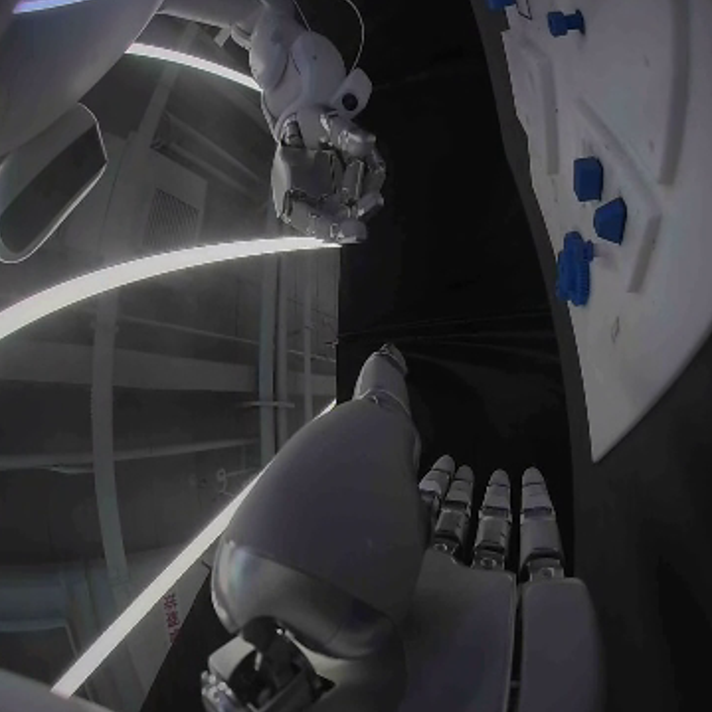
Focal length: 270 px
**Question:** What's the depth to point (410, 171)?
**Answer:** 116.8 centimeters

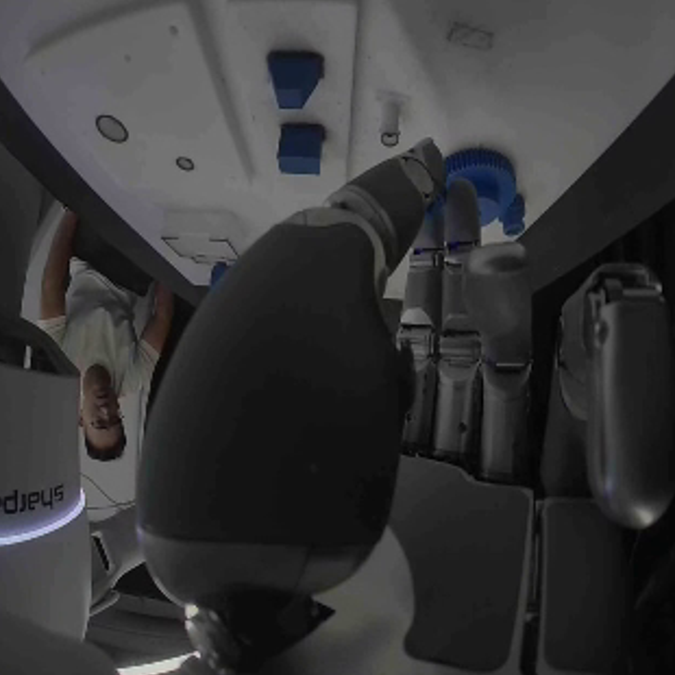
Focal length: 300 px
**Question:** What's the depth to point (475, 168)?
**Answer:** 14.5 centimeters

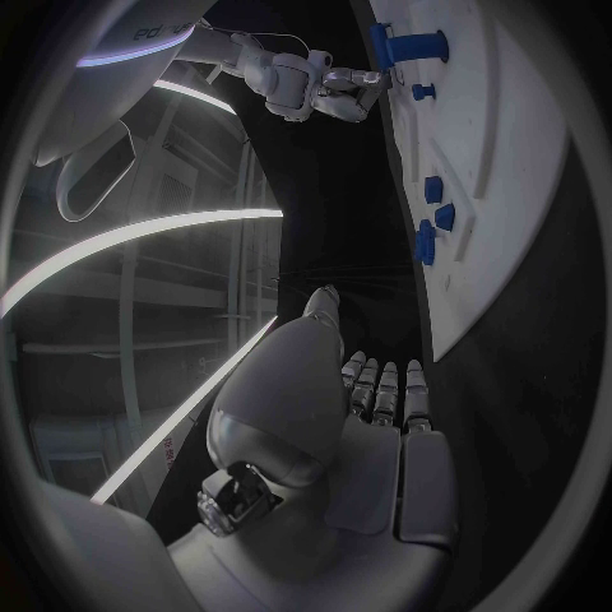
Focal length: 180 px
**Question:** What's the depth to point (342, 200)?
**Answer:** 120.6 centimeters

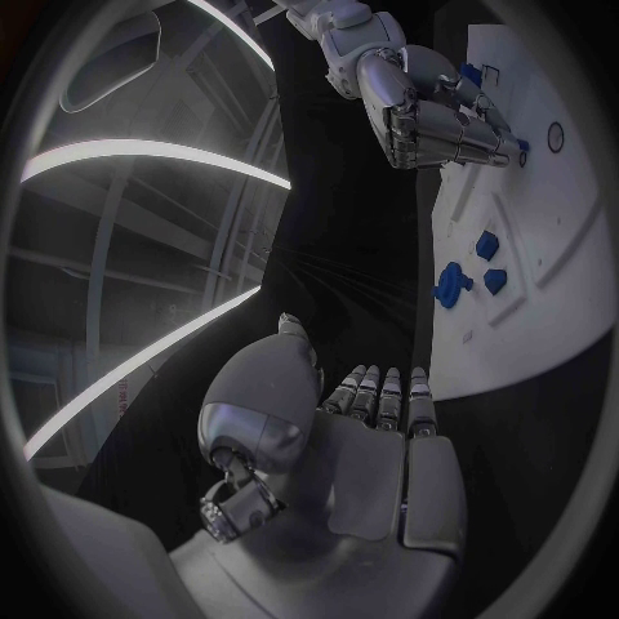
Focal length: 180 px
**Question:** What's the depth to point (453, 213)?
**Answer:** 21.5 centimeters

